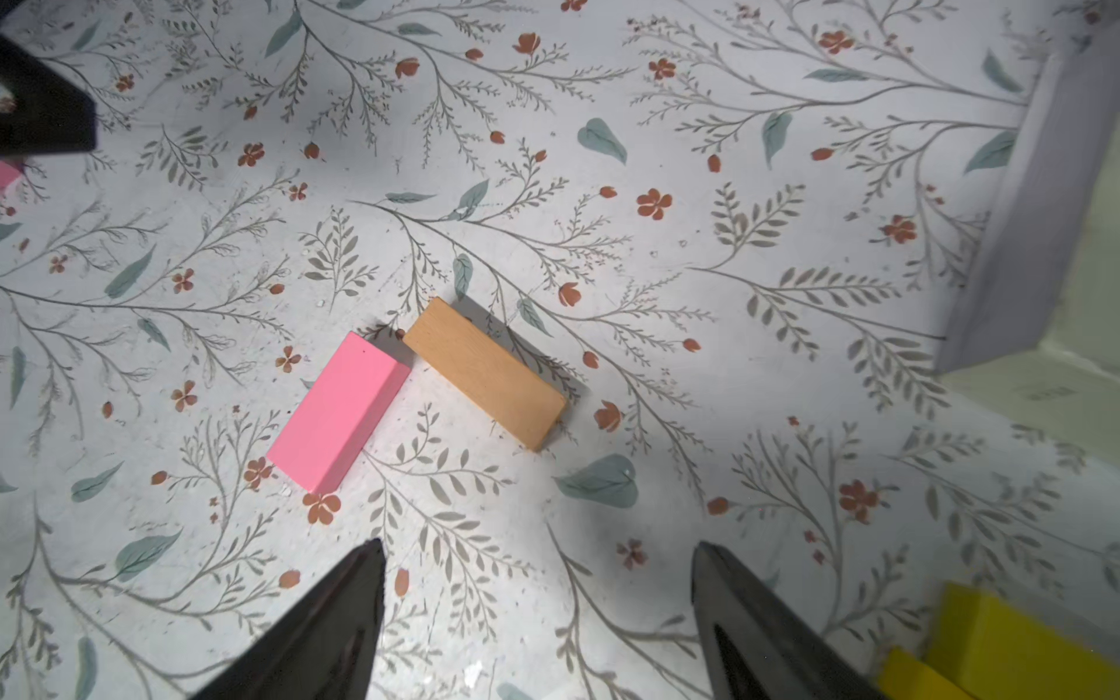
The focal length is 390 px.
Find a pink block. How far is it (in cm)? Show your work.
Pixel: (321, 441)
Edges: (306, 395), (369, 436)
Size in the image = √((369 - 306)² + (436 - 395)²) = 75 px
Real size ≈ 3.2 cm
Depth = focal length · real size / size in the image = 390 · 3.2 / 75 = 16.6 cm
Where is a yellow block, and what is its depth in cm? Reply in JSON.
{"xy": [1001, 654], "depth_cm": 12.0}
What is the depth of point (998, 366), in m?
0.135
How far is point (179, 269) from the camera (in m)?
0.217
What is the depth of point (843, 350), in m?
0.165
